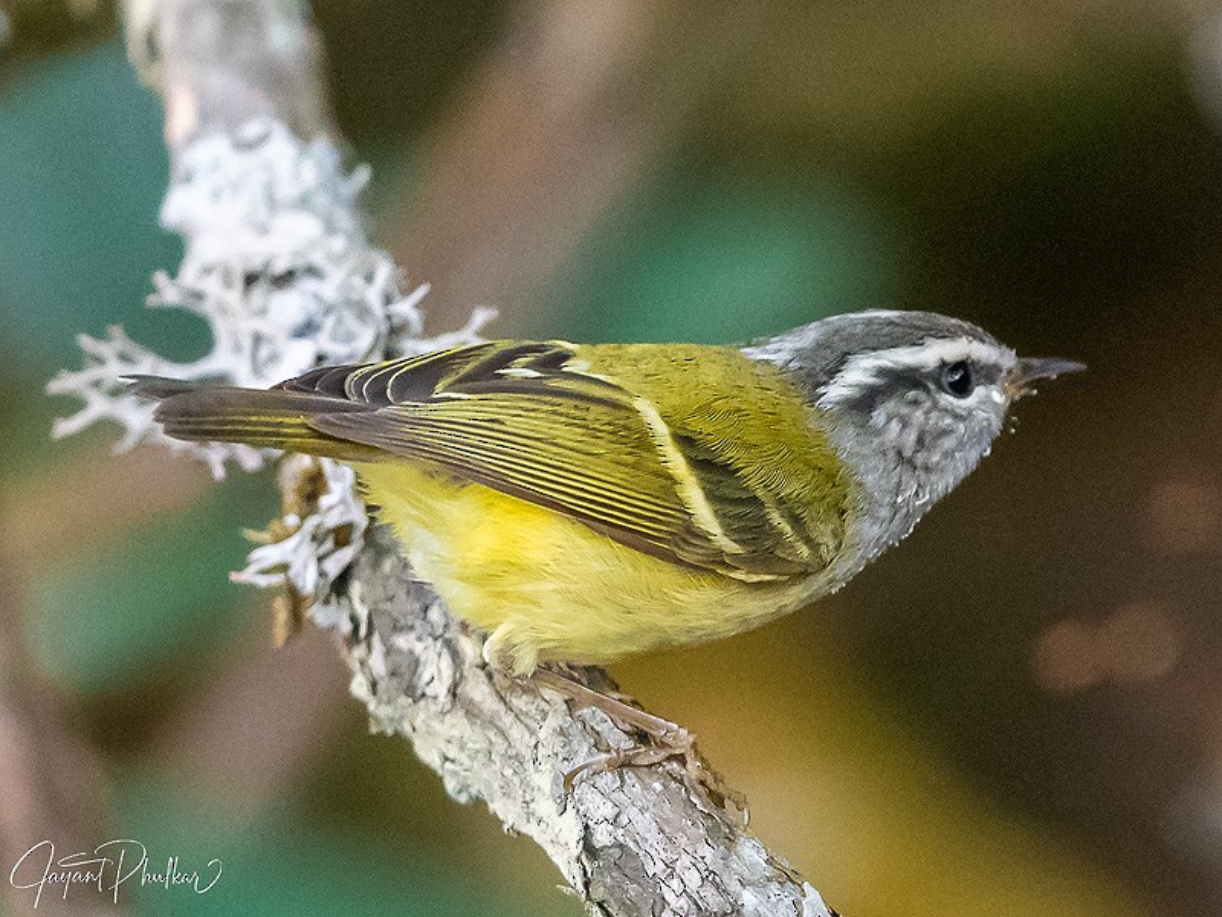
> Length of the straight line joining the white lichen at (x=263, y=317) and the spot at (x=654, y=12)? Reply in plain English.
It comes to 57 mm.
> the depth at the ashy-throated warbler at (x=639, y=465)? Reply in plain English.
Close to 164 mm.
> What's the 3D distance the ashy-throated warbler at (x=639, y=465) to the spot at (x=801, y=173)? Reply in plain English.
It comes to 47 mm.
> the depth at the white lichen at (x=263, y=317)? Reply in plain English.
It's 184 mm away.
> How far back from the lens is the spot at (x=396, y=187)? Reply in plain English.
Roughly 199 mm from the viewpoint.
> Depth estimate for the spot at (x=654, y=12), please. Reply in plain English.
Estimated at 200 mm.
